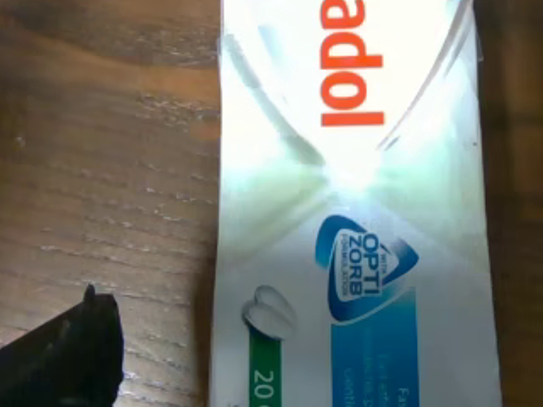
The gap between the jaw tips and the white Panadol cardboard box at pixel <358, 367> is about 0.005 meters.
